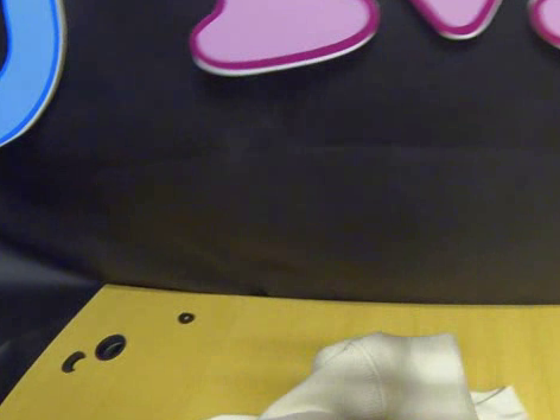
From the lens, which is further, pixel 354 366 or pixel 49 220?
pixel 49 220

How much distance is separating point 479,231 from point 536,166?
93 millimetres

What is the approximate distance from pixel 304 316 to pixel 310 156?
25.2cm

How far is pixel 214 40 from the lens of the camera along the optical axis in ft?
0.77

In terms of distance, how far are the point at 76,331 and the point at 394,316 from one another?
19.59 inches

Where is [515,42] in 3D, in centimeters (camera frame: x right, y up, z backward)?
(14.0, 12.9, -18.7)

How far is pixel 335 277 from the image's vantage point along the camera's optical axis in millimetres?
417

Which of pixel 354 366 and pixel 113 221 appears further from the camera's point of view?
pixel 113 221

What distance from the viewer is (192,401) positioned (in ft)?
1.21

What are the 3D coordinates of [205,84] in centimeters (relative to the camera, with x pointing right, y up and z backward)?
(-5.7, 10.6, -26.7)

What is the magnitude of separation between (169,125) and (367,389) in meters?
0.26

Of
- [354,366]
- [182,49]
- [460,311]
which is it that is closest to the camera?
[354,366]

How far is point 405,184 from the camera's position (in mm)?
297

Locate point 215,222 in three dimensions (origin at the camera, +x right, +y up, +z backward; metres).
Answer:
(-0.067, -0.013, -0.389)

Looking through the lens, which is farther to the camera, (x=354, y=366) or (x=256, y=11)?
(x=256, y=11)

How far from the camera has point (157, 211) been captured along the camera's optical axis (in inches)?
15.60

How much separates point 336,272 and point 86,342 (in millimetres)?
408

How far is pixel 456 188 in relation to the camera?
28.5 cm

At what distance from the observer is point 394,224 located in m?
0.33

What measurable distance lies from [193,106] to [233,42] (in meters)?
0.07

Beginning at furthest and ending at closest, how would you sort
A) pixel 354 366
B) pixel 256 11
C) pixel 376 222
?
pixel 376 222 → pixel 256 11 → pixel 354 366

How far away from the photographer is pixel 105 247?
484mm

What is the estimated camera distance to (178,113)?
290mm
